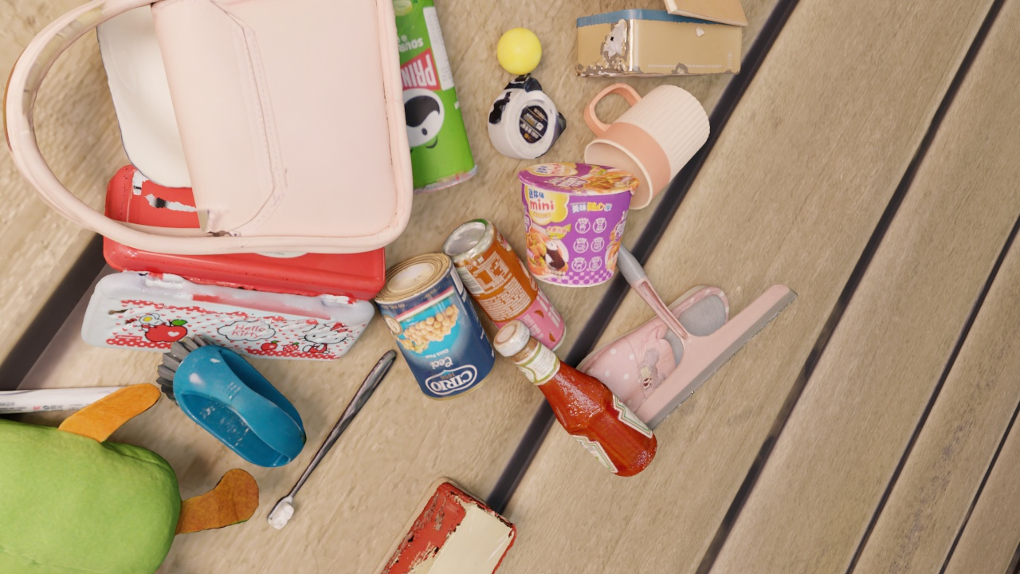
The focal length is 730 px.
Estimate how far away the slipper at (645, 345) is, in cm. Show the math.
Edge pixels: (609, 389), (715, 286)
True size across the line of sight: about 17.1 cm
Size in pixels = sqrt((715 - 609)^2 + (389 - 286)^2) = 148 px
Distance = focal length * true size / size in pixels = 730 * 17.1 / 148 = 84.3 cm
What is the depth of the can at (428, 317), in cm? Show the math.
Edge pixels: (403, 261), (470, 390)
True size across the line of sight: about 12.8 cm
Size in pixels = sqrt((470 - 403)^2 + (390 - 261)^2) = 145 px
Distance = focal length * true size / size in pixels = 730 * 12.8 / 145 = 64.4 cm
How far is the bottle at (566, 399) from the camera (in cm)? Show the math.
Edge pixels: (501, 327), (646, 467)
True size across the line of sight: about 19.3 cm
Size in pixels = sqrt((646 - 501)^2 + (467 - 327)^2) = 202 px
Distance = focal length * true size / size in pixels = 730 * 19.3 / 202 = 69.7 cm
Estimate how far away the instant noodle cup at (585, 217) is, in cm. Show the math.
Edge pixels: (577, 163), (577, 287)
True size across the line of sight: about 11.8 cm
Size in pixels = 287 - 163 = 124 px
Distance = focal length * true size / size in pixels = 730 * 11.8 / 124 = 69.5 cm
